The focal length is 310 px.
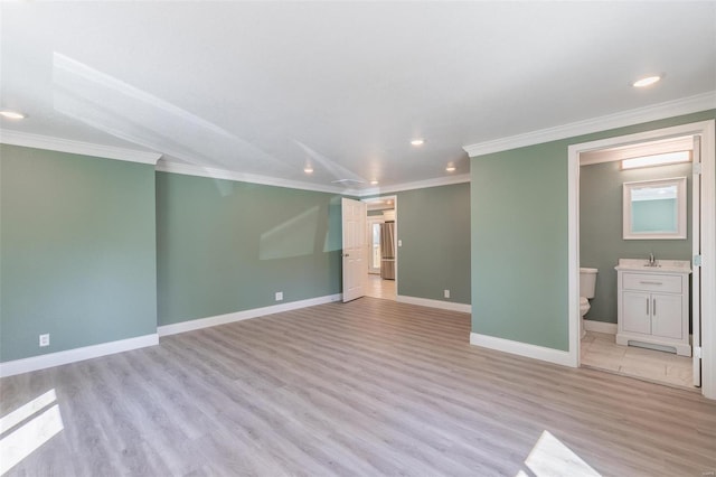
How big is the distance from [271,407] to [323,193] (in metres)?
4.58

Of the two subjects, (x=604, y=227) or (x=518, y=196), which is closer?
(x=518, y=196)

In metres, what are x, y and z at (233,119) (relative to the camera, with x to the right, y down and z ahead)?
(-1.15, -1.10, 2.85)

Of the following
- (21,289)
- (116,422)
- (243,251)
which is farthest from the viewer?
(243,251)

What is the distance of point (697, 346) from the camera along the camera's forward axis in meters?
2.63

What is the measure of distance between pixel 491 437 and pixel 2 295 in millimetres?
4656

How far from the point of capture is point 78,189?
351 cm

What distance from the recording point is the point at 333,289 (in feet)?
21.7

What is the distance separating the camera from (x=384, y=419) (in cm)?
229

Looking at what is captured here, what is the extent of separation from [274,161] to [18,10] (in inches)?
116

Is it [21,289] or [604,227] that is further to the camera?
[604,227]

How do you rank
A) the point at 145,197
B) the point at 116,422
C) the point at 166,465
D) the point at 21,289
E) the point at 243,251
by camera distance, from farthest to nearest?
the point at 243,251 → the point at 145,197 → the point at 21,289 → the point at 116,422 → the point at 166,465

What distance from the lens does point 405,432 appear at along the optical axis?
6.97 ft

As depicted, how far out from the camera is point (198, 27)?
1.60 m

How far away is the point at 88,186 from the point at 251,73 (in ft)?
9.43

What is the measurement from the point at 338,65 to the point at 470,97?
1.14 m

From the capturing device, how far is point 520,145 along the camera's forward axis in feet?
11.3

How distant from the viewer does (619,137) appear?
290 cm

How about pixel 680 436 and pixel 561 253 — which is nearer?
pixel 680 436

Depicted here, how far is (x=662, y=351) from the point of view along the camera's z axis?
11.6ft

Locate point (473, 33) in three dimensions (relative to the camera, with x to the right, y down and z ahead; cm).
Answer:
(63, -112, 168)

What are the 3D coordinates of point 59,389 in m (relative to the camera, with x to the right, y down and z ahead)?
(-2.72, 1.37, 2.82)

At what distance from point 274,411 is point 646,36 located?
3429 mm
